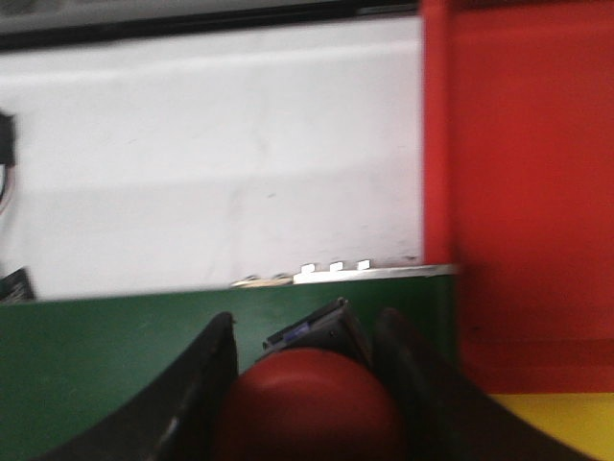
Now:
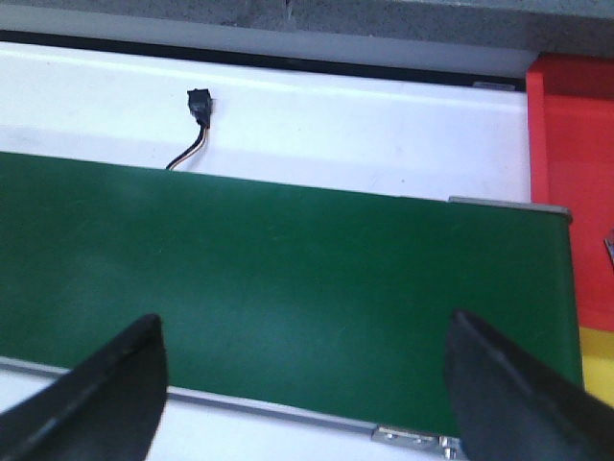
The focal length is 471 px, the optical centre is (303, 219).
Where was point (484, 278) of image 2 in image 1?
hidden
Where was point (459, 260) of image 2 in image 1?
hidden
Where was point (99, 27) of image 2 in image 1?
out of view
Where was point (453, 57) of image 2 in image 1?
out of view
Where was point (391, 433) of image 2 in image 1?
out of view
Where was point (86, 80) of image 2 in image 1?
out of view
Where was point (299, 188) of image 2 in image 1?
[105, 299]
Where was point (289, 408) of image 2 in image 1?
out of view
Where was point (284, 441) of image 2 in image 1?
out of view
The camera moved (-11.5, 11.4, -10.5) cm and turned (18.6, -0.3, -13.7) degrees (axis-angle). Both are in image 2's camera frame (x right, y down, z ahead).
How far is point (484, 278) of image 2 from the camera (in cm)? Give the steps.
In image 1: hidden, so can't triangulate
Depth ~ 29.1 cm
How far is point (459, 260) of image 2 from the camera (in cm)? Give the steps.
In image 1: hidden, so can't triangulate
Depth ~ 29.7 cm
